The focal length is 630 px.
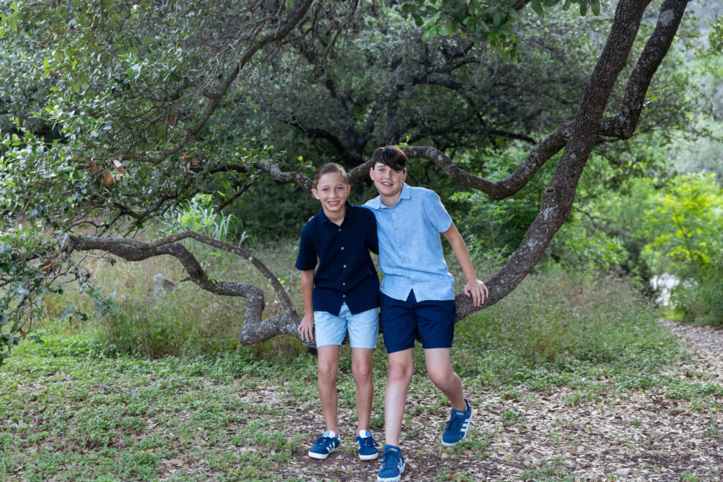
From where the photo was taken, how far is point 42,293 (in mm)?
3320

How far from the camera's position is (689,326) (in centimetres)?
962

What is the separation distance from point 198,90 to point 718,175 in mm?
36117

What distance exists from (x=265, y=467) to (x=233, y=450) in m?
0.36

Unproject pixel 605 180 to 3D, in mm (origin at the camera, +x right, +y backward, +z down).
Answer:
(4971, -12883, -1241)

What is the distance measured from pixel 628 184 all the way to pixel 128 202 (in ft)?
33.4

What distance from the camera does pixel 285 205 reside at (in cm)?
1237

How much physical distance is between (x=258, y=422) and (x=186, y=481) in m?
1.05

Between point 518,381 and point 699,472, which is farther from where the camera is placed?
point 518,381

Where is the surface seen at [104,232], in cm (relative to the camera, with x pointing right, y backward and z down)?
(-204, -500, -6)

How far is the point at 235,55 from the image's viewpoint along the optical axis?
5211 mm

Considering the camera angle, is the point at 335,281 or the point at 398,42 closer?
the point at 335,281

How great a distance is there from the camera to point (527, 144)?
12.8 m

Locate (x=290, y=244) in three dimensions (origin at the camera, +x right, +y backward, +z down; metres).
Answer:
(-1.27, -11.31, 0.07)

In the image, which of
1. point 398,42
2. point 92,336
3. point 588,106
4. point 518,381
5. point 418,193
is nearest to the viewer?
point 418,193

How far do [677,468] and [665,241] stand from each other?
875cm

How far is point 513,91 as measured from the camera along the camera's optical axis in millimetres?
10414

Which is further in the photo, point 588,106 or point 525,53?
point 525,53

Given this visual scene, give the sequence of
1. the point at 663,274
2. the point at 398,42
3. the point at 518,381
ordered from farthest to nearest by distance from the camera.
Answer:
the point at 663,274, the point at 398,42, the point at 518,381

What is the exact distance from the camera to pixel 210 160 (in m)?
5.27

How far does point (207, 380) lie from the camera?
5586 millimetres

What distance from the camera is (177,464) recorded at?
11.9 feet

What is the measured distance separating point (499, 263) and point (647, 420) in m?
4.45
